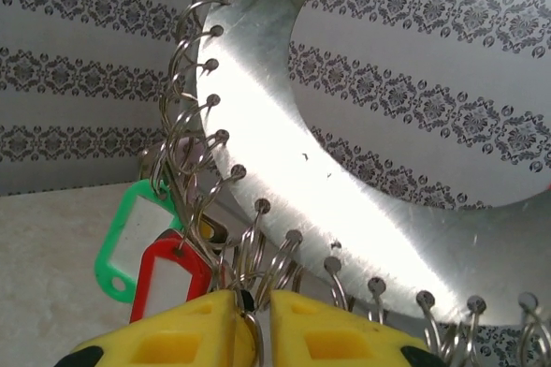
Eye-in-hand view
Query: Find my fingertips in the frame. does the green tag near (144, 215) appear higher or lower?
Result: higher
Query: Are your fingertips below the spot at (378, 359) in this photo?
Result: no
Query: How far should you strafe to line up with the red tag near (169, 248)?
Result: 26 mm to the left
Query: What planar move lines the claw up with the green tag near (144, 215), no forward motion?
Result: 35 mm to the left, then 8 mm up
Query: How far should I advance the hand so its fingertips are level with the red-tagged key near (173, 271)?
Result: 20 mm
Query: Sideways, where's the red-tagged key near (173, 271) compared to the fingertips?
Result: 25 mm to the left
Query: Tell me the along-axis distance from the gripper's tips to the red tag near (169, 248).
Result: 22 mm
